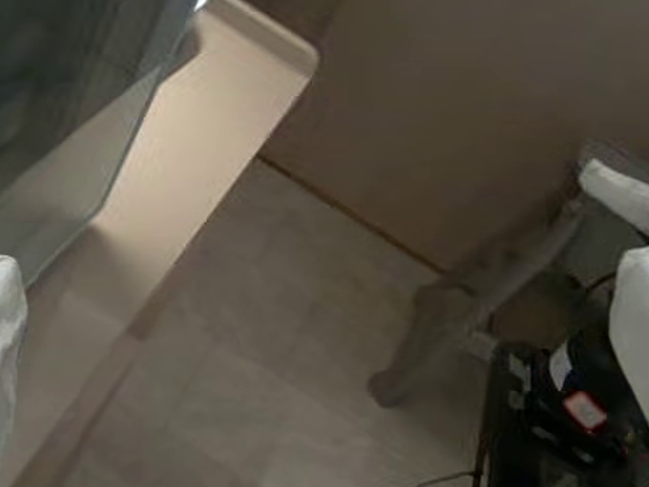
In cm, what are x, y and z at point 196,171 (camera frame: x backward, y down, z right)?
(-80.0, -6.6, -12.0)

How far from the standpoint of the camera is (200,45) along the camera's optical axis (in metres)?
0.990

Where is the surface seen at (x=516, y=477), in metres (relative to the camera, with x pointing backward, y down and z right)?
(-0.750, 0.205, 0.166)

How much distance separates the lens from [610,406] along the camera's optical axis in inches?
30.47

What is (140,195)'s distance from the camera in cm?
73.0

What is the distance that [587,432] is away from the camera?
78.5cm

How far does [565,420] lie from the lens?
31.01 inches

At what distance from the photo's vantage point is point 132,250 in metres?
0.671

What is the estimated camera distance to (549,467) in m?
0.789

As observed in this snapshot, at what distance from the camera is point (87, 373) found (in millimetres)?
558

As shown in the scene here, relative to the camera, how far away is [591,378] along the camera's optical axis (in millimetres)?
765
